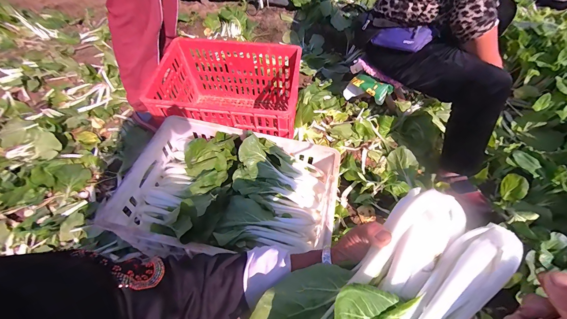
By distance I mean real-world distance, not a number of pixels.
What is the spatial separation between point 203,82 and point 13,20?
985 millimetres

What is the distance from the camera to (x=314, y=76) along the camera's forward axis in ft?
4.586

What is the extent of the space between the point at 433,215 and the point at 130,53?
105.5 cm

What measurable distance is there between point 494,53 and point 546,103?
0.514 meters

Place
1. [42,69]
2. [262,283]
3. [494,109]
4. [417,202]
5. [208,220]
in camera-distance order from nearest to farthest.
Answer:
1. [417,202]
2. [262,283]
3. [208,220]
4. [494,109]
5. [42,69]

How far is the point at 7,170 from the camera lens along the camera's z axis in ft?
2.923

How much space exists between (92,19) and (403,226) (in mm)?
1975

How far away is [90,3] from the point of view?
61.82 inches

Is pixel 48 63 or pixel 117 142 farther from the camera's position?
pixel 48 63

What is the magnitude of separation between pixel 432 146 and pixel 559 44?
895 mm

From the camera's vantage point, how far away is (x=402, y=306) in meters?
0.216

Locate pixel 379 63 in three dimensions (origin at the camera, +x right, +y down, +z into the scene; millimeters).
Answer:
(390, -390, 1021)

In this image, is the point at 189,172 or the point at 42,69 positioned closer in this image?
the point at 189,172

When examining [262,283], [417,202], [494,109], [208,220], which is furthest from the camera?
[494,109]

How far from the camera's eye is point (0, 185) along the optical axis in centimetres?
87.6

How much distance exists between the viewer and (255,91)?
3.812 ft

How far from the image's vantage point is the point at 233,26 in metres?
1.610

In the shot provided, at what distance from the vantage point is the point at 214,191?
60.1cm

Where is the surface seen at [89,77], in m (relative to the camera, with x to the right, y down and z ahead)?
(-0.900, -0.379, 1.167)

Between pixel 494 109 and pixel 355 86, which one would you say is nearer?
pixel 494 109

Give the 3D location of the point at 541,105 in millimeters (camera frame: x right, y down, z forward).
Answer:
(1081, -225, 1056)

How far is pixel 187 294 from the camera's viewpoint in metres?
0.279

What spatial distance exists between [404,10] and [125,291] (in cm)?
107.2
